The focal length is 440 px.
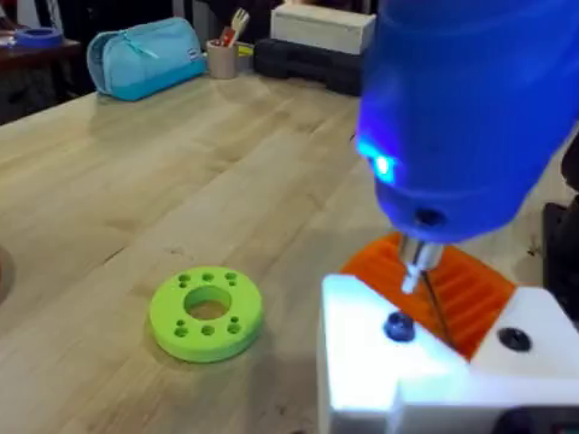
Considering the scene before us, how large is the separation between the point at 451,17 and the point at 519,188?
0.132ft

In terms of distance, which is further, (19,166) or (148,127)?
(148,127)

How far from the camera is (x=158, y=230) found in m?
0.459

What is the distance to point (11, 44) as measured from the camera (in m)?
1.260

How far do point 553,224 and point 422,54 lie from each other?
1.701ft

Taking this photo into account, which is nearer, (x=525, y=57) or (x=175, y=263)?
(x=525, y=57)

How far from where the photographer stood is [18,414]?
292mm

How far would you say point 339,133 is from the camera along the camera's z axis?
2.265ft

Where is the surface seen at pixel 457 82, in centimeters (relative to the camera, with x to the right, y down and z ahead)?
(3.0, -2.4, 7.7)

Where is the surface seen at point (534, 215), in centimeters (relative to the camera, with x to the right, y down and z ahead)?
(30.7, -0.2, 54.0)

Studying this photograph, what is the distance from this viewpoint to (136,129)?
0.646 metres

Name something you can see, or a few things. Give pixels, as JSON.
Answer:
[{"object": "dark screw", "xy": [399, 326]}]

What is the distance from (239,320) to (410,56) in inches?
11.49

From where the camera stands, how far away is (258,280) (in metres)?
0.408

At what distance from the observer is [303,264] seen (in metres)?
0.430

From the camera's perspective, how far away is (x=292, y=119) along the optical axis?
2.362 feet

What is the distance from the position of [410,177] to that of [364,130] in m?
0.015

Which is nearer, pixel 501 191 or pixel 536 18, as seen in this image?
pixel 536 18
